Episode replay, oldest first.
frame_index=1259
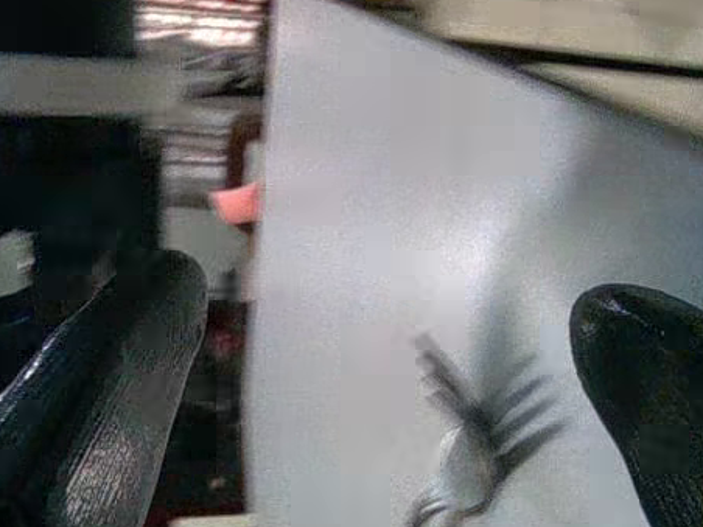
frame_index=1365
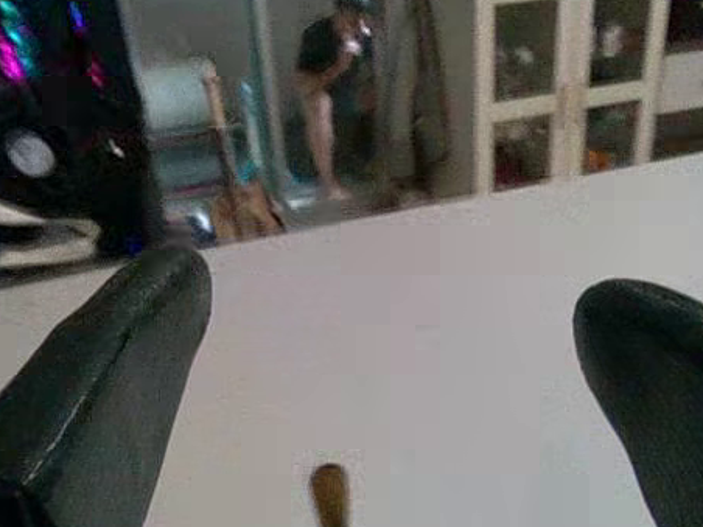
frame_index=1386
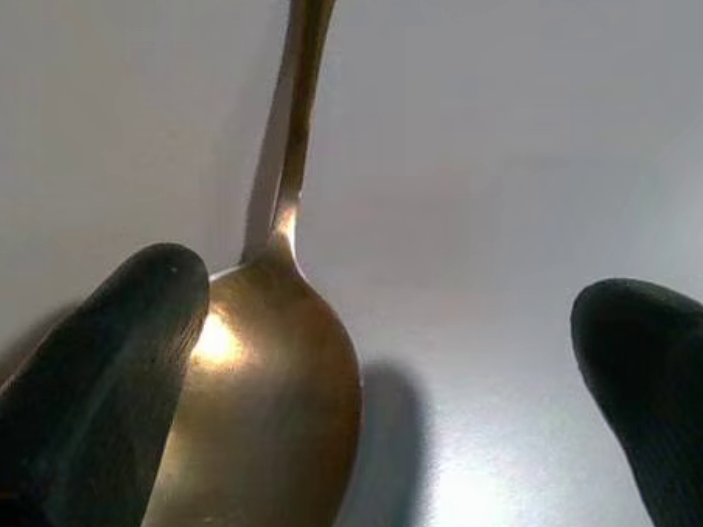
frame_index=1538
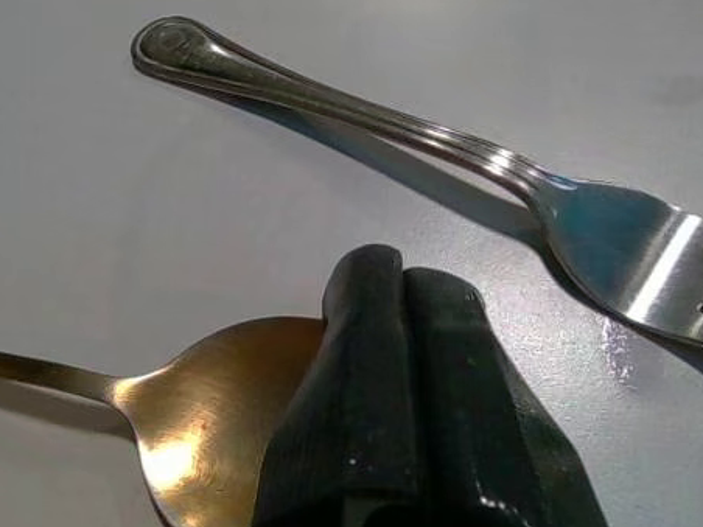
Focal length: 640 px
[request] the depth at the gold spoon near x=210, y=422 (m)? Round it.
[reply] 0.10 m
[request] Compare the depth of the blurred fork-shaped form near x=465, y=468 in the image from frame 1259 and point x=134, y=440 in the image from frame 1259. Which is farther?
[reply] the blurred fork-shaped form near x=465, y=468 in the image from frame 1259
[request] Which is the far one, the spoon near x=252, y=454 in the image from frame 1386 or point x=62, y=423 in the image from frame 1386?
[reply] the spoon near x=252, y=454 in the image from frame 1386
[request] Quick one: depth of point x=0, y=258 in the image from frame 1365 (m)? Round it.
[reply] 0.66 m
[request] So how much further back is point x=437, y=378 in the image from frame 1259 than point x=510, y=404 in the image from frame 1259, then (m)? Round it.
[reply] 0.05 m
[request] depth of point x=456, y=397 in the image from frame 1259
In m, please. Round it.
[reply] 0.20 m
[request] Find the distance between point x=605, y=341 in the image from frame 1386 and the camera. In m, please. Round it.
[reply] 0.09 m
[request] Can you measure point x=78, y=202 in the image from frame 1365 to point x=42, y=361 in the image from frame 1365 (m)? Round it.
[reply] 0.84 m
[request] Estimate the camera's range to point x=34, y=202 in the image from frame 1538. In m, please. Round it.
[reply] 0.15 m
